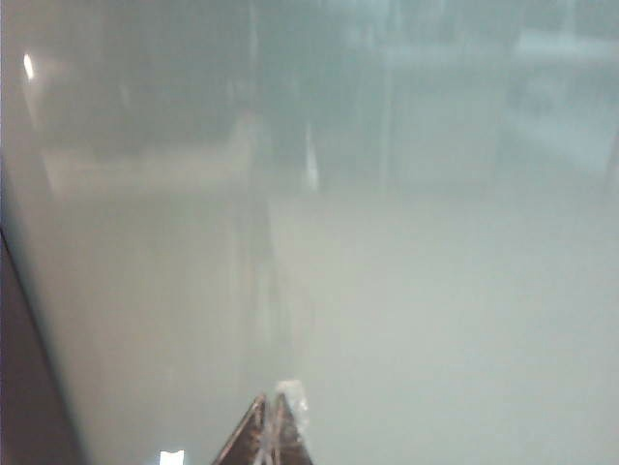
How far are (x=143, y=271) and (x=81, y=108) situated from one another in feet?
0.327

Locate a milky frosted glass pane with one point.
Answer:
(387,292)

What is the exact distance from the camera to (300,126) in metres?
0.238

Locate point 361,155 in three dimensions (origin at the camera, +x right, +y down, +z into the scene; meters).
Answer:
(0.026, -0.042, 0.246)

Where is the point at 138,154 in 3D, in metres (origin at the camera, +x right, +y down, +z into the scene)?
(-0.097, -0.042, 0.244)

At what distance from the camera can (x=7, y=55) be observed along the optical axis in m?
0.222

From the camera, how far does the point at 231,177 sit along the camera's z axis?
0.249 m

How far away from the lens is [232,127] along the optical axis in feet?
0.778

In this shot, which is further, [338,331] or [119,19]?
[338,331]

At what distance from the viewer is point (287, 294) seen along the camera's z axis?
0.282 metres

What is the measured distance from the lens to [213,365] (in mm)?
304

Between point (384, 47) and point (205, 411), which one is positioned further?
point (205, 411)

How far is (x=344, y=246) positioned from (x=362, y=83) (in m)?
0.095

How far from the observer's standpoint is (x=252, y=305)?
0.285 m

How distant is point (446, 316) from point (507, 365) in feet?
0.213

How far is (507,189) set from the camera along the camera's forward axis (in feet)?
0.844

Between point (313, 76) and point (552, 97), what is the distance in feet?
0.422
